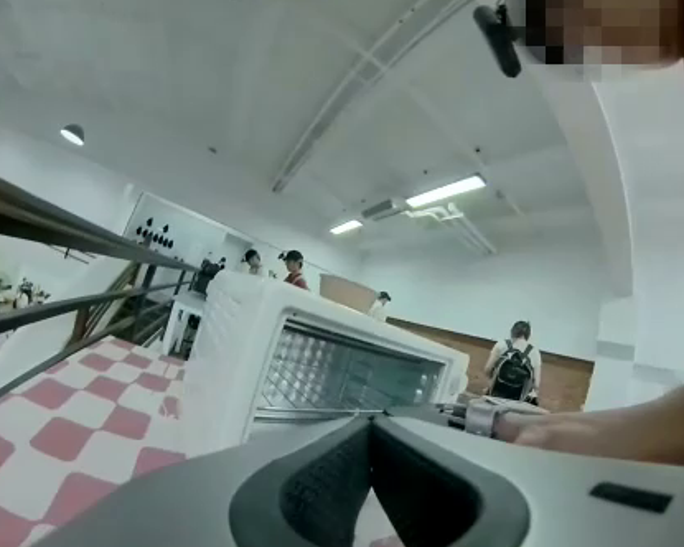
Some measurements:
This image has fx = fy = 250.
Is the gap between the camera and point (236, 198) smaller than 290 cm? No.
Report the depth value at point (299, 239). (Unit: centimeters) 616.3 cm.
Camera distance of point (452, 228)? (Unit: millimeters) 3442 mm.
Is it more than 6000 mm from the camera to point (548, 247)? No.
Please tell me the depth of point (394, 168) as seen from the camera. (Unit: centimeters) 373.4 cm.
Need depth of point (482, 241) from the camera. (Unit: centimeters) 336.5 cm.
